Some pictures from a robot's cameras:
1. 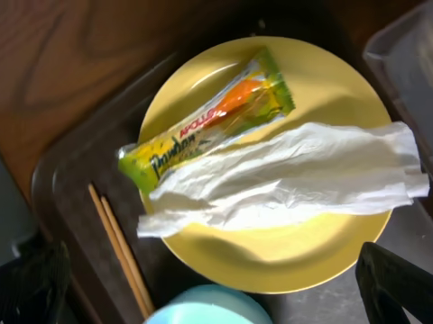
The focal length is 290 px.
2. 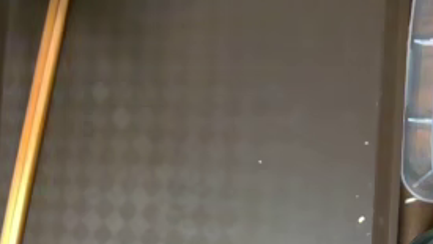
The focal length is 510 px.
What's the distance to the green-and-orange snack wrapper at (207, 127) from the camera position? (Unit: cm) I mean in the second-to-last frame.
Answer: 21.9
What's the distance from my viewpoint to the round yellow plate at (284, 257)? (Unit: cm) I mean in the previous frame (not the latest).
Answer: 23.2
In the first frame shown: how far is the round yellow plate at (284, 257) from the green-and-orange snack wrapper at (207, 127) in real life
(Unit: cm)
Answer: 11.8
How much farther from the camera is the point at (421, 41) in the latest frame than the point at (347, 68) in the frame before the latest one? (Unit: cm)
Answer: 10.0
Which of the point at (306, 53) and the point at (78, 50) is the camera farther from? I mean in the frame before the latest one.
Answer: point at (78, 50)
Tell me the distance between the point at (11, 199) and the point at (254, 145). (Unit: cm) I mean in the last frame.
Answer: 18.4
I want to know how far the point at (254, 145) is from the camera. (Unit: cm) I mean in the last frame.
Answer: 32.1
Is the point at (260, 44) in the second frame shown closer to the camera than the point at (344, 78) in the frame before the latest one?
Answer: no
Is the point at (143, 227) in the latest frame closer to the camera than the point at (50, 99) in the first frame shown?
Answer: no
